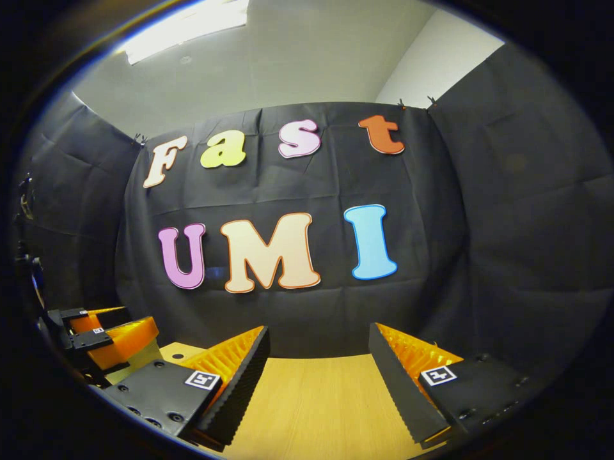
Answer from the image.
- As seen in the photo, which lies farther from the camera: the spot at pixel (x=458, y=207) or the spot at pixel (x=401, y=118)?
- The spot at pixel (x=401, y=118).
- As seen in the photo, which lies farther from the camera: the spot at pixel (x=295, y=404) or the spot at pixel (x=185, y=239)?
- The spot at pixel (x=185, y=239).
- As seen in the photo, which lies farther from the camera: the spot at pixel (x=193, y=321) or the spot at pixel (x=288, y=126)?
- The spot at pixel (x=288, y=126).
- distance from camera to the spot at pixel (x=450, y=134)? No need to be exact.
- 728 mm.
